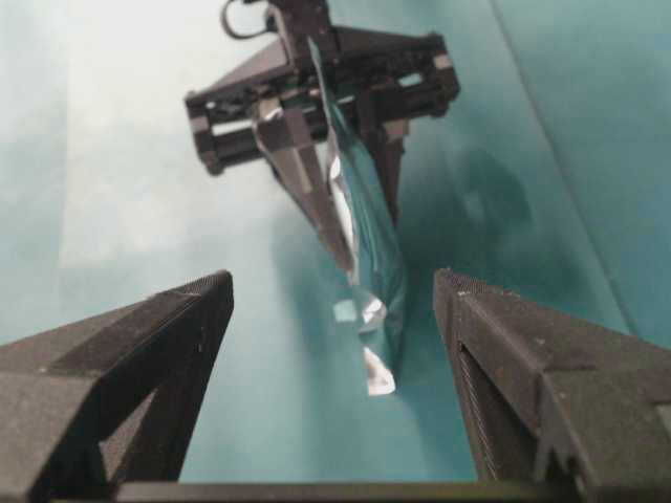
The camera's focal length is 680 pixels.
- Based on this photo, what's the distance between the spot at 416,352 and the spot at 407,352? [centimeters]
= 0.5
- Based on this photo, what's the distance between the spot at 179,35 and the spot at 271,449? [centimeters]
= 34.5
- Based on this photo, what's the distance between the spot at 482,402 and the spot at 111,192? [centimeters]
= 41.9
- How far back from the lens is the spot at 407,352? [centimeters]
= 38.5
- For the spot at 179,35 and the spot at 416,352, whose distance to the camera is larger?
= spot at 179,35
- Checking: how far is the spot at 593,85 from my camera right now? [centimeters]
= 43.6
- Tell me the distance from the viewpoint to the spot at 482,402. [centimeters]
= 12.7
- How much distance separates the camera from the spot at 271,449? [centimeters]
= 37.9
